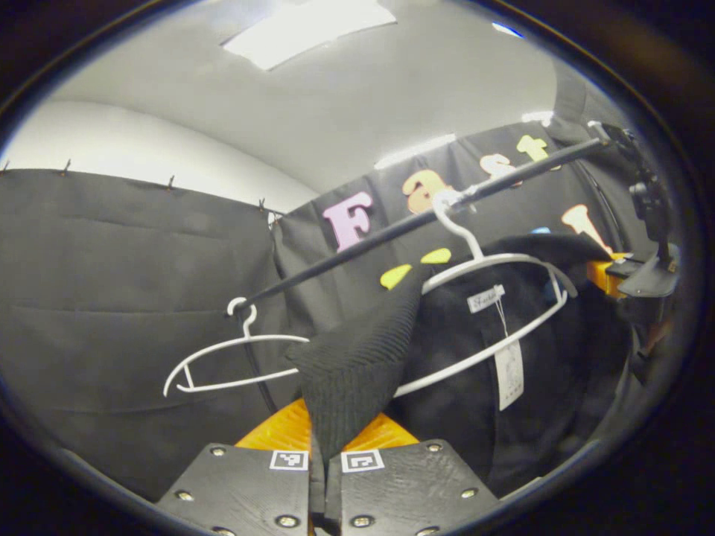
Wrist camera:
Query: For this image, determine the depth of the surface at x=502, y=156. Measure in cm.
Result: About 87 cm
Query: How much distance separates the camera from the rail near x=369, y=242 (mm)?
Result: About 302 mm
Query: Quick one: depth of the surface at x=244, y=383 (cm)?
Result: About 39 cm
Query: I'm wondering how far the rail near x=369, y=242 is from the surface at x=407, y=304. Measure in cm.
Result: About 14 cm
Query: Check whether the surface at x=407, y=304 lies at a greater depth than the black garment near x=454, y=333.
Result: No
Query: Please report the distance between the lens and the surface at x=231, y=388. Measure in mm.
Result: About 719 mm
